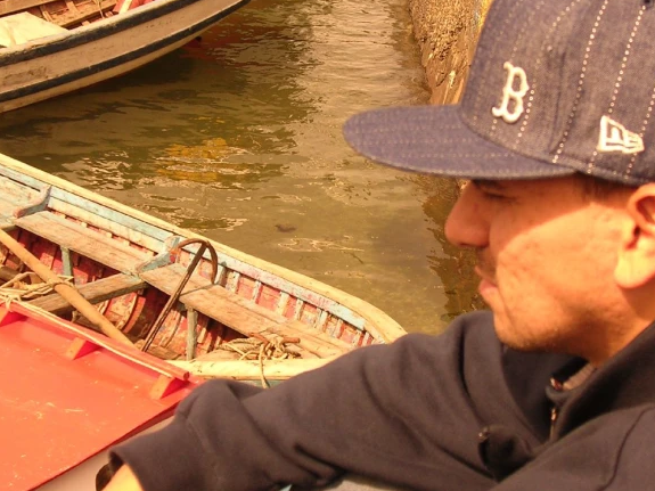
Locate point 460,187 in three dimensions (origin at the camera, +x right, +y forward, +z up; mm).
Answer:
(1152, 7612, 502)

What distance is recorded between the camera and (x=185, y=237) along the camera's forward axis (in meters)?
4.98

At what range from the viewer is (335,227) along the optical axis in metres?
7.21

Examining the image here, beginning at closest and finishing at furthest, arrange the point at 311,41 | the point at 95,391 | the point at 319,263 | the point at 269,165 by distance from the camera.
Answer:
the point at 95,391 → the point at 319,263 → the point at 269,165 → the point at 311,41

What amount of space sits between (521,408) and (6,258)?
470 centimetres

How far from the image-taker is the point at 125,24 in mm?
8997

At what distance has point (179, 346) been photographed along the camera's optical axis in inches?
192

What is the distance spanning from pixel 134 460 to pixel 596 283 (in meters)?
0.87

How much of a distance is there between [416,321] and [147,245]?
1.98 m

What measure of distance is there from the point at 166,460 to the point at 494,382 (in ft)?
1.96

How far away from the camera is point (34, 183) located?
568 cm

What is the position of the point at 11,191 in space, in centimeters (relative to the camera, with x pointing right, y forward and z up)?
(-204, 576, 35)

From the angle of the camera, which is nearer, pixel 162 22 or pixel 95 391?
pixel 95 391

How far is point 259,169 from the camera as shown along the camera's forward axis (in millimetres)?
8205

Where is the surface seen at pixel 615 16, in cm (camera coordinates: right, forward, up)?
(37, 111, 29)

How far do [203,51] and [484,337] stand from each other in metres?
9.99

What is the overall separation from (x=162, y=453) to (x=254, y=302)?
3.10 m

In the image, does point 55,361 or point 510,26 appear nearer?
point 510,26

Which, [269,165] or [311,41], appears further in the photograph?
[311,41]

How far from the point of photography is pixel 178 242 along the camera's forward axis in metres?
4.96

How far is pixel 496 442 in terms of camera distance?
53.4 inches

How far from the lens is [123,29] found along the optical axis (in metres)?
9.03

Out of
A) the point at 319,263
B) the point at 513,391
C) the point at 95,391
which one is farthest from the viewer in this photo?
the point at 319,263
